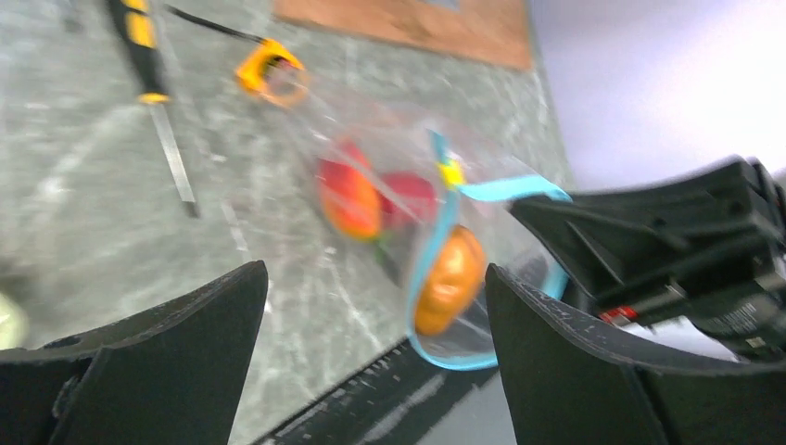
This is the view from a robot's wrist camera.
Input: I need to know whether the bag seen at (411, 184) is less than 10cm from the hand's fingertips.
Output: no
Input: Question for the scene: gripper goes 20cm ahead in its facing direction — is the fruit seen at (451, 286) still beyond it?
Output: no
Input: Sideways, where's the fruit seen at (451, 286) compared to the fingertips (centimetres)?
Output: right: 4.9cm
